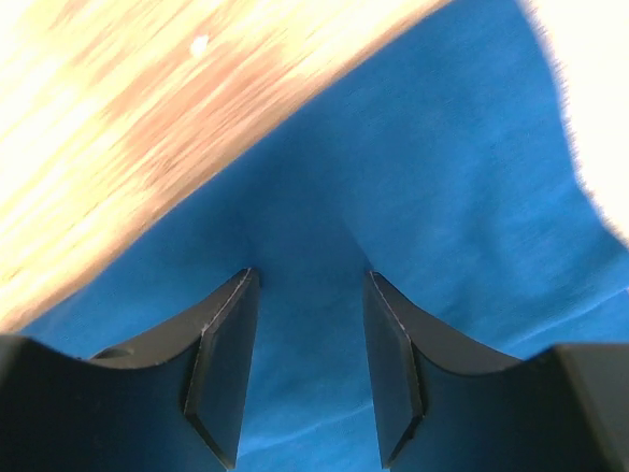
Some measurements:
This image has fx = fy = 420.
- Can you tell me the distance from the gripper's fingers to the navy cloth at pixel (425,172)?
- 2.2 inches
